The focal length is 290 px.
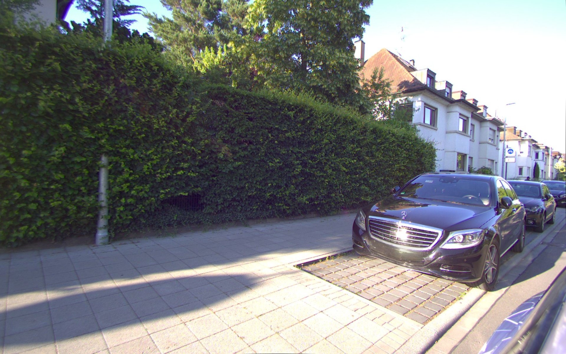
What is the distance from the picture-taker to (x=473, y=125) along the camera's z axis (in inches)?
1092

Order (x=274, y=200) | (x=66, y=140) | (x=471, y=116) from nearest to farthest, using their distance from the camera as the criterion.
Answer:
1. (x=66, y=140)
2. (x=274, y=200)
3. (x=471, y=116)

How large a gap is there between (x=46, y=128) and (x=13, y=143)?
42 centimetres

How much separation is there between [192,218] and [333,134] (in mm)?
4004

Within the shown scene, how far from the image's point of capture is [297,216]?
7865 mm

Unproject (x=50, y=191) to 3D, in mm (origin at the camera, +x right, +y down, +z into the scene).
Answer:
(-3334, 249, 4266)

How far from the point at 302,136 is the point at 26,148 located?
17.0ft

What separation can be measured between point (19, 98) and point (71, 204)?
153 centimetres

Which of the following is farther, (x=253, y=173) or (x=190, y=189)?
(x=253, y=173)

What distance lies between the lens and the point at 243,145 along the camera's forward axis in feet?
20.7

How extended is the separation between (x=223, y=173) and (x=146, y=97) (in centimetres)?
203

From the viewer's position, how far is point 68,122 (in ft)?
13.9

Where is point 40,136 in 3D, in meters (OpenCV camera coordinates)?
(-3.34, -0.50, 4.09)

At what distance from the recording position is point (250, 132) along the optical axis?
628 cm

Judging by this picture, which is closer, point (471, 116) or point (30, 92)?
point (30, 92)

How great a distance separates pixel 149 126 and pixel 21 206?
205 cm

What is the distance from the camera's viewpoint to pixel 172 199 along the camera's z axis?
597cm

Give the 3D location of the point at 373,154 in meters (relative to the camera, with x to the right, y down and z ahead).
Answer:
(3.11, -0.62, 9.70)

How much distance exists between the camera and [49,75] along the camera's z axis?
13.2 ft

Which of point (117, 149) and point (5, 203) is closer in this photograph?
point (5, 203)

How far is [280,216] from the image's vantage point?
7.44 meters

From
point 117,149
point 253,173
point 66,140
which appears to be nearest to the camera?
point 66,140

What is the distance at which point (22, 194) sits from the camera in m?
4.04
